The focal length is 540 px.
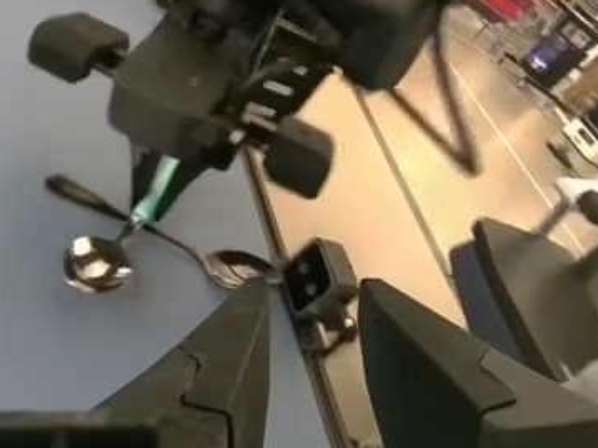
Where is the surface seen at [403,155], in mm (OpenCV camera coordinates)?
(586, -387, 3078)

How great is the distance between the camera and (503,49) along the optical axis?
4695mm

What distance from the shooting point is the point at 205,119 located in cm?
24.8

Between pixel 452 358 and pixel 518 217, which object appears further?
pixel 518 217

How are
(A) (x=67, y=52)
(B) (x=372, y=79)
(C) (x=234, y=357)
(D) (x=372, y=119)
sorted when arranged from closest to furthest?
(C) (x=234, y=357) → (B) (x=372, y=79) → (A) (x=67, y=52) → (D) (x=372, y=119)

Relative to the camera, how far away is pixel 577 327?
1.33 metres

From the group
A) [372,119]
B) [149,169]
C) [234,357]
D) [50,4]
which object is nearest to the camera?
[234,357]

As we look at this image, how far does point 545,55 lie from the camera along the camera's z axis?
4.54 meters

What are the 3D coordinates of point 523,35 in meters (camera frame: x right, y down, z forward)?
(1.887, -1.589, 4.593)

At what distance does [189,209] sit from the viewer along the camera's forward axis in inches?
15.89

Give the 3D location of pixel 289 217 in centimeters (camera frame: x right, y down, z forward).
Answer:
(-1.0, -0.6, 47.3)

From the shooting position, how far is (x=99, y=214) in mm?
350

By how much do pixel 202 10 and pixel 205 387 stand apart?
0.25 m

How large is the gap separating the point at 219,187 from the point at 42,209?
0.15m

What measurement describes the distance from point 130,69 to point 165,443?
24.4 cm

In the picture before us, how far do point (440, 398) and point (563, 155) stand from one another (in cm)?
500.0

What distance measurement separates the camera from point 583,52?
4.38 m

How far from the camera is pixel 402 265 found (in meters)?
2.33

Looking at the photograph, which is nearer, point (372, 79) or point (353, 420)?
point (372, 79)

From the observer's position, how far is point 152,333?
31.9cm

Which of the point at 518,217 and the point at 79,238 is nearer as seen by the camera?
the point at 79,238

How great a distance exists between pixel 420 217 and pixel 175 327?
247.9 centimetres

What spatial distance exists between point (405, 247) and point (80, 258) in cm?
222.9
